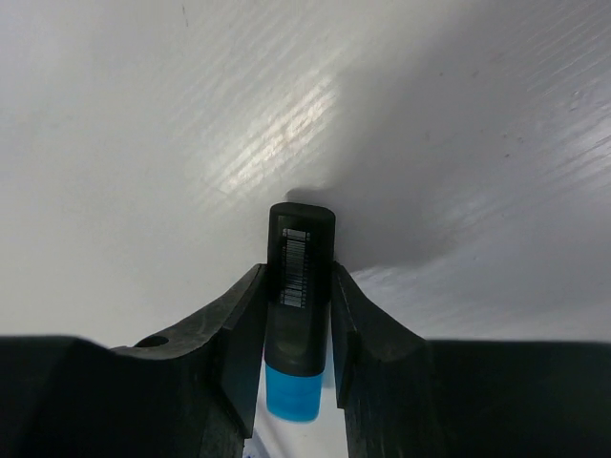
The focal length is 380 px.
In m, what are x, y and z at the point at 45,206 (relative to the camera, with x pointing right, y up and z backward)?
(-0.132, 0.010, -0.181)

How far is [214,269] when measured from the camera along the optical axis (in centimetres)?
17.1

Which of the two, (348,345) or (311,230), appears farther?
(311,230)

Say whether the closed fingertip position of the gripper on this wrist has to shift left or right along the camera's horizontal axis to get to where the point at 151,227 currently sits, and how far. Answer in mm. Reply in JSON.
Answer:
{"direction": "left", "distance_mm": 68}

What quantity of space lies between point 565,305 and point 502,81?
0.276 feet

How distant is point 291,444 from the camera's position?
218mm

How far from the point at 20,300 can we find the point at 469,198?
25.5 cm

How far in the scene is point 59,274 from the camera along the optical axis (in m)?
0.20

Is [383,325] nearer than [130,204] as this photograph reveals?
Yes

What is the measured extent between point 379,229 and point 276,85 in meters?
0.06

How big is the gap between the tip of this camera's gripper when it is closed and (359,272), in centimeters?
2.4

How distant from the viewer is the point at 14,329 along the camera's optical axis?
0.24 metres

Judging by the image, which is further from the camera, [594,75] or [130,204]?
[130,204]

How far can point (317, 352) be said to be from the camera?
15.2 centimetres

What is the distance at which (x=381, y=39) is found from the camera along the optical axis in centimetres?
11.2

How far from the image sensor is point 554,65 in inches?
4.06

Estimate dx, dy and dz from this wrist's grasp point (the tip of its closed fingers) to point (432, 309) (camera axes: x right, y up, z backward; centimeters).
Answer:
(5.4, -1.4, -0.1)

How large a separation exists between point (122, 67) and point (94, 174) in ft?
0.17

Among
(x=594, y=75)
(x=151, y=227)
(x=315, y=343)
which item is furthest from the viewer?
(x=151, y=227)

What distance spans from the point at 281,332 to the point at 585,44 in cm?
13.4

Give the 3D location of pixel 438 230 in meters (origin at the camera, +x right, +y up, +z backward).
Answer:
(0.045, -0.001, -0.134)

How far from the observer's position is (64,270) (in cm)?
20.0

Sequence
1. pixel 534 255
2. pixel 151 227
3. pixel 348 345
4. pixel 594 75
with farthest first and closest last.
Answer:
pixel 151 227
pixel 534 255
pixel 594 75
pixel 348 345

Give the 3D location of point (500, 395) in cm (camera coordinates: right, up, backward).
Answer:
(1.6, -1.4, -3.1)

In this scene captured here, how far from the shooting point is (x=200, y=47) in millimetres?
127

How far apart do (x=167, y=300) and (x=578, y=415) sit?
0.611ft

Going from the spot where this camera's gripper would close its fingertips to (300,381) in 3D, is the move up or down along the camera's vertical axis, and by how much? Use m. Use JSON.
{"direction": "down", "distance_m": 0.046}
